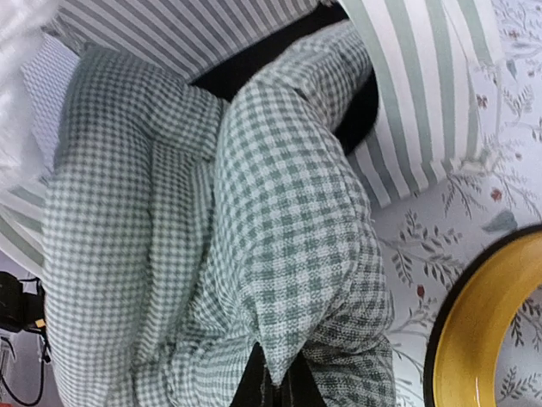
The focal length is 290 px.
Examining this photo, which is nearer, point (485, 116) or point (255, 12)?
point (485, 116)

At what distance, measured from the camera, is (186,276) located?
0.613ft

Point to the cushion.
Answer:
[255,213]

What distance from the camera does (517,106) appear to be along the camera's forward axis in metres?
0.21

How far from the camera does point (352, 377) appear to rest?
3.51 inches

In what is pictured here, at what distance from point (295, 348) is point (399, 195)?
0.644ft

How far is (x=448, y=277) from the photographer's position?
0.641 feet

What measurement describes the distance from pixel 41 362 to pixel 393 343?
0.61m

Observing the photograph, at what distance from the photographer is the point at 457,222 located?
20.6 centimetres

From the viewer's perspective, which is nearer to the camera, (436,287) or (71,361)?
(71,361)

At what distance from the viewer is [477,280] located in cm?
17.9

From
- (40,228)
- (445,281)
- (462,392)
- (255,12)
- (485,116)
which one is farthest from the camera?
(255,12)

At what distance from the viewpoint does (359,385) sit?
0.288ft

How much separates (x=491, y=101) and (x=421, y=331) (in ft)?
0.75

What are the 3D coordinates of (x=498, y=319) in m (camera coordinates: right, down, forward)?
(0.143, 0.073, 0.136)

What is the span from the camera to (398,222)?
23.0 centimetres

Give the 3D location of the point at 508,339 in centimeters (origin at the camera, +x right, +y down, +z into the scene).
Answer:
(17.9, 10.3, 15.4)

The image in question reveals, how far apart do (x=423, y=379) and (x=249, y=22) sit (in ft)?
1.53
